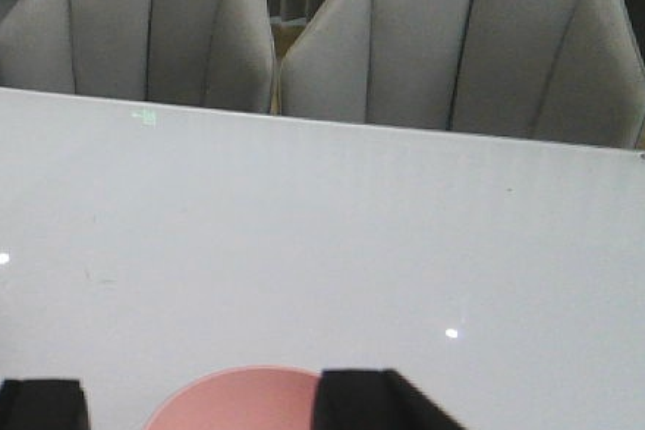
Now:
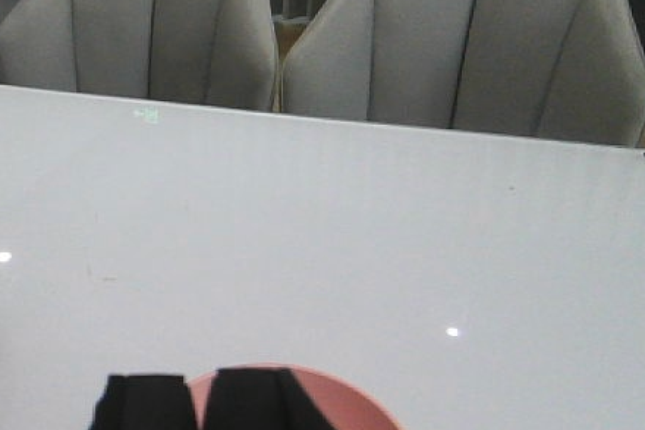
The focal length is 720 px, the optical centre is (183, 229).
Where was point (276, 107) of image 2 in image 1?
[274, 109]
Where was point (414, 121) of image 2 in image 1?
[411, 122]
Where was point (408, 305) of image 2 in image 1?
[407, 307]
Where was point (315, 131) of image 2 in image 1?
[314, 132]
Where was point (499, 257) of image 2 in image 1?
[497, 258]
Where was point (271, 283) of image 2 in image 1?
[270, 285]
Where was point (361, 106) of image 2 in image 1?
[359, 107]
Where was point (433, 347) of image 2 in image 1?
[432, 348]
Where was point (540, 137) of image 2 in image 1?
[537, 138]
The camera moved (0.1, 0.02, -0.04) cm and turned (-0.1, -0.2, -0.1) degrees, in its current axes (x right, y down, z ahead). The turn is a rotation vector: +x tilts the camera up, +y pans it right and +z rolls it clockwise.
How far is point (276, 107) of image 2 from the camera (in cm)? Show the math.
In image 1: (274, 109)
Lens distortion: small
Without the rotation = (274, 109) rotated by (0.1, 0.2, 0.1) degrees = (277, 108)
Shift in x = 277 − 276 = 1 px, too small to triangulate
Depth ≈ 110.0 cm
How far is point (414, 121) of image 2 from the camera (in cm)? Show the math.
In image 1: (411, 122)
Lens distortion: small
Without the rotation = (411, 122) rotated by (0.1, 0.2, 0.1) degrees = (414, 121)
Shift in x = 414 − 414 = 0 px, too small to triangulate
Depth ≈ 111.0 cm
